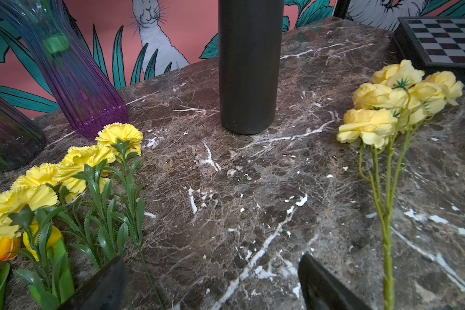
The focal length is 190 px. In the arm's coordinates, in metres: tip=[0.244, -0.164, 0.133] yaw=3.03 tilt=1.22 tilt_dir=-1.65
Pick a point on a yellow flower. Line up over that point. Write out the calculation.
Yellow flower: pixel (124, 132)
Going straight down, the gripper lands at: (222, 302)
Offset right in the image ≈ -0.142 m
Offset up in the image ≈ 0.202 m
Image right, in the arm's axes = (cos(yaw), sin(yaw)) = (cos(3.03), sin(3.03)) = (-0.994, 0.111)
Image up, in the arm's axes = (-sin(yaw), cos(yaw)) = (-0.111, -0.994)
Move = offset right × image right + offset up × image up = -0.142 × (-0.994, 0.111) + 0.202 × (-0.111, -0.994) = (0.119, -0.217) m
New position = tip + move = (0.244, -0.164) + (0.119, -0.217) = (0.363, -0.381) m
Length of the move = √(0.119² + (-0.217)²) = 0.247 m
Lined up already (within 0.02 m)? 0.247 ≥ 0.02, so no
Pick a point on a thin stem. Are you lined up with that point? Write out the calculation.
Thin stem: pixel (150, 277)
Going straight down, the gripper lands at: (222, 302)
Offset right in the image ≈ -0.079 m
Offset up in the image ≈ 0.022 m
Image right, in the arm's axes = (cos(yaw), sin(yaw)) = (cos(3.03), sin(3.03)) = (-0.994, 0.111)
Image up, in the arm's axes = (-sin(yaw), cos(yaw)) = (-0.111, -0.994)
Move = offset right × image right + offset up × image up = -0.079 × (-0.994, 0.111) + 0.022 × (-0.111, -0.994) = (0.076, -0.031) m
New position = tip + move = (0.244, -0.164) + (0.076, -0.031) = (0.320, -0.195) m
Length of the move = √(0.076² + (-0.031)²) = 0.082 m
Lined up (within 0.02 m)? 0.082 ≥ 0.02, so no
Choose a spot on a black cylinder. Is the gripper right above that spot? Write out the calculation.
Black cylinder: pixel (251, 19)
Going straight down, the gripper lands at: (222, 302)
Offset right in the image ≈ 0.053 m
Offset up in the image ≈ 0.228 m
Image right, in the arm's axes = (cos(yaw), sin(yaw)) = (cos(3.03), sin(3.03)) = (-0.994, 0.111)
Image up, in the arm's axes = (-sin(yaw), cos(yaw)) = (-0.111, -0.994)
Move = offset right × image right + offset up × image up = 0.053 × (-0.994, 0.111) + 0.228 × (-0.111, -0.994) = (-0.078, -0.221) m
New position = tip + move = (0.244, -0.164) + (-0.078, -0.221) = (0.166, -0.385) m
Length of the move = √((-0.078)² + (-0.221)²) = 0.234 m
Lined up (within 0.02 m)? 0.234 ≥ 0.02, so no
